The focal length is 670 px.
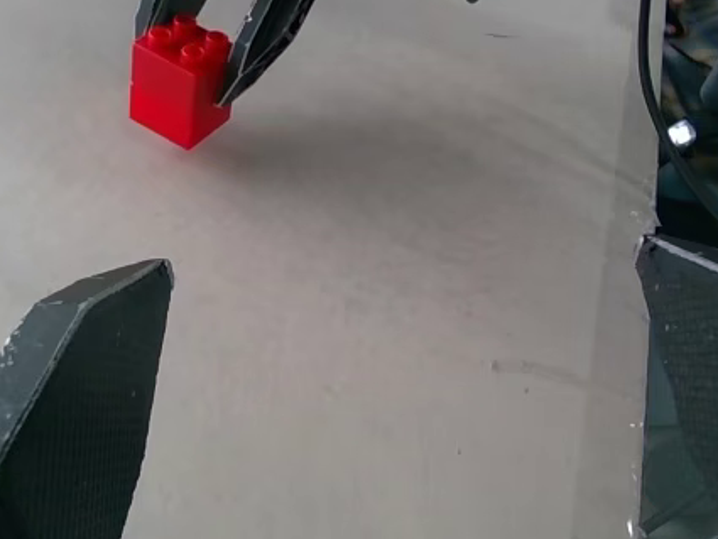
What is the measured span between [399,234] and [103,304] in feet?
0.68

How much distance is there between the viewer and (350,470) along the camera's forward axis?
20.3 centimetres

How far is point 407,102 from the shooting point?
0.34 m

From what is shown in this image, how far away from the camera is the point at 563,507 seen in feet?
0.69

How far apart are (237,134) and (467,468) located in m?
0.17

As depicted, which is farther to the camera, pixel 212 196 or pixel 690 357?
pixel 212 196

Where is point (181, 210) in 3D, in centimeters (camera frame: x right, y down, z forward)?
(-7.0, -2.4, 26.2)

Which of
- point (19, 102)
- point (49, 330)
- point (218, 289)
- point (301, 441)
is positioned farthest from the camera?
point (19, 102)

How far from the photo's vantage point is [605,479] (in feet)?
0.72

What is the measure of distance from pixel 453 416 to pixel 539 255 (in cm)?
9.5

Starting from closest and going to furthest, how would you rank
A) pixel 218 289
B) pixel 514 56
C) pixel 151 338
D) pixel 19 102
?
pixel 151 338
pixel 218 289
pixel 19 102
pixel 514 56

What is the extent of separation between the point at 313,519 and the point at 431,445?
0.05 m

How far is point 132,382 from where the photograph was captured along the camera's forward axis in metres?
0.09

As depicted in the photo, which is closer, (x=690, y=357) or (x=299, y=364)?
(x=690, y=357)

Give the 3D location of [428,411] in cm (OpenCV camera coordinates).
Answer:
(2.3, 4.7, 22.3)

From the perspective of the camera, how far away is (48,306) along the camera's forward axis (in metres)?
0.07

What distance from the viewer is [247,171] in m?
0.28

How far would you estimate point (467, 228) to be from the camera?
11.31 inches

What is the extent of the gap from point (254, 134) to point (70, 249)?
0.10 m

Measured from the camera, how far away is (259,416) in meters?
0.21

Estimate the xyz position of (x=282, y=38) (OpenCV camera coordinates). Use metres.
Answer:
(-0.030, -0.093, 0.262)

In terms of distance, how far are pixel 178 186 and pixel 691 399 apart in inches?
8.78

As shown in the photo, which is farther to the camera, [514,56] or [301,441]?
[514,56]
